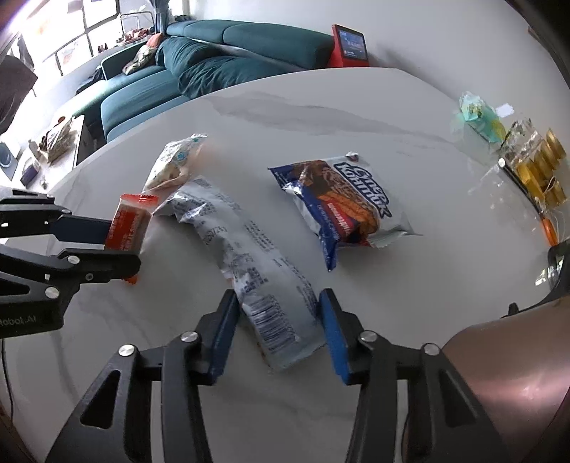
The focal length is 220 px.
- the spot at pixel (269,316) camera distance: 10.2 cm.
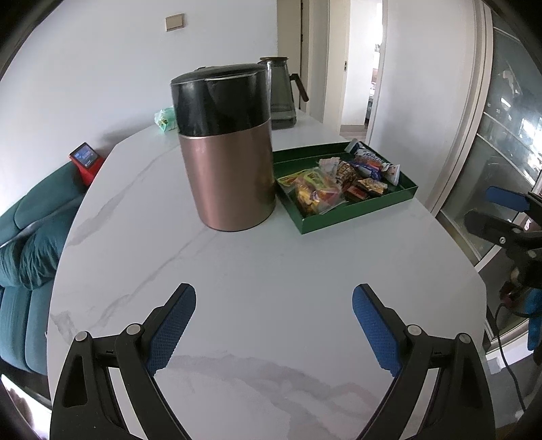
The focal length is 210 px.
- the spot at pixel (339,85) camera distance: 190.9 cm.
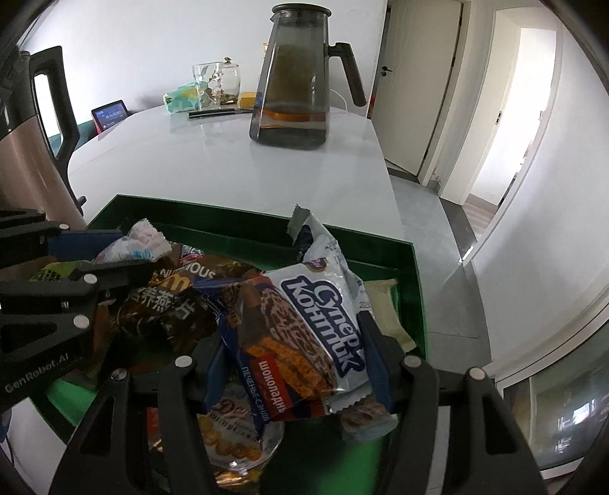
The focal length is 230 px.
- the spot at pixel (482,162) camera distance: 145.5 cm.
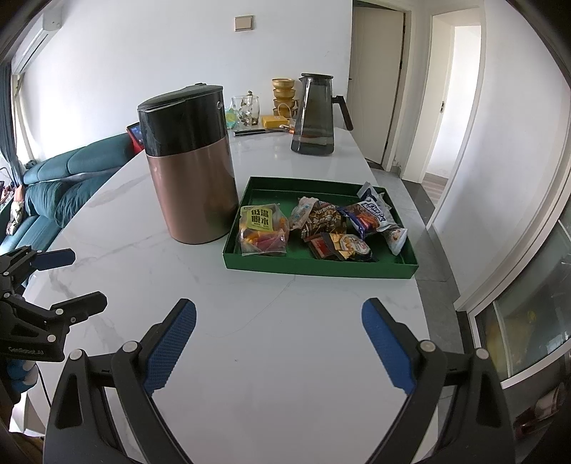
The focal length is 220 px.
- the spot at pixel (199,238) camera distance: 35.0 cm.
